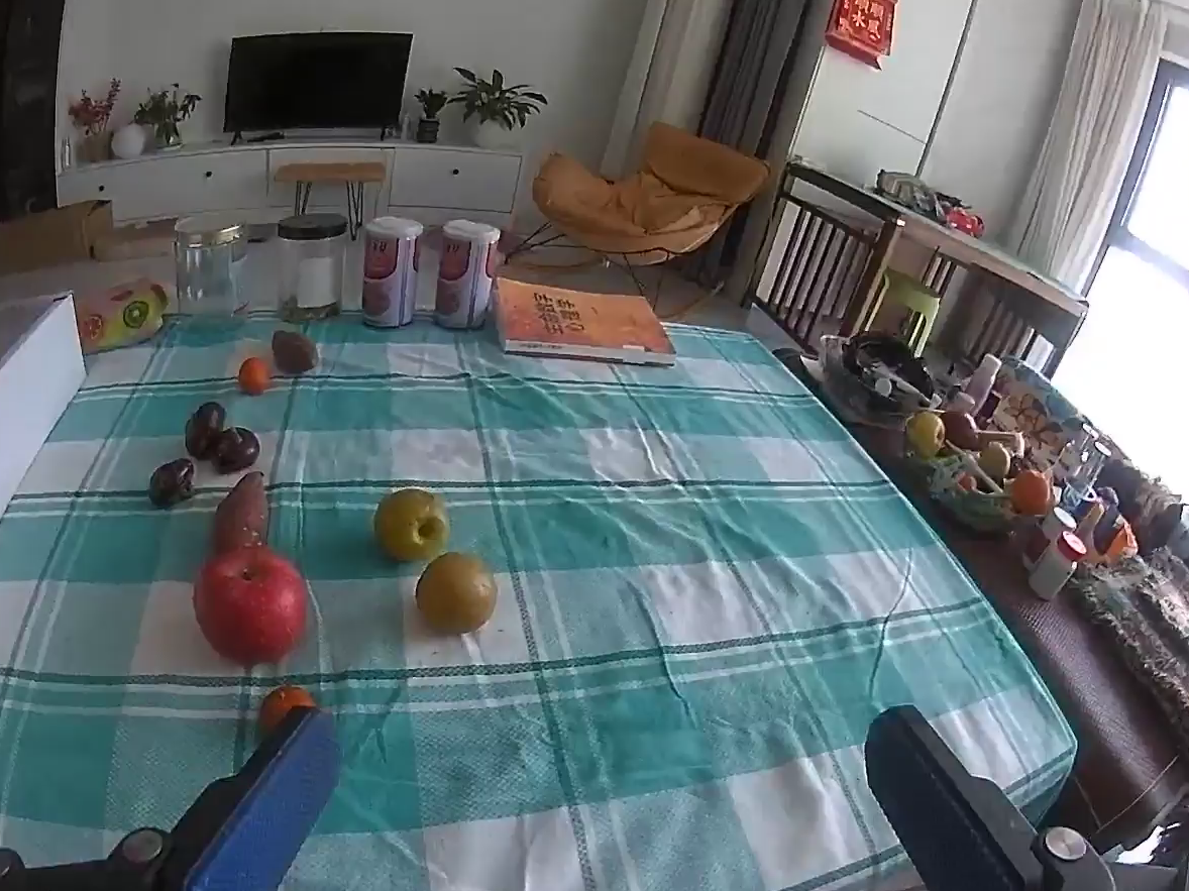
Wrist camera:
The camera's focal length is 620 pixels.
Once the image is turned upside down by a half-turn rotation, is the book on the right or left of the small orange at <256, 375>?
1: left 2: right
1: left
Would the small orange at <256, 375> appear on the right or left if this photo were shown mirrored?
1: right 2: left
1: right
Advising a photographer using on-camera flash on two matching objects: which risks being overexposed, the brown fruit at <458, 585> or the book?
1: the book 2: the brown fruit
2: the brown fruit
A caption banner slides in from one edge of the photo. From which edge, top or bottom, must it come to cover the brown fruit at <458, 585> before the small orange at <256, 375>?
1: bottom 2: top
1: bottom
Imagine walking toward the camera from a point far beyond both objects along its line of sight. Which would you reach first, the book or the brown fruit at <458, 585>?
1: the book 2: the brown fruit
1: the book
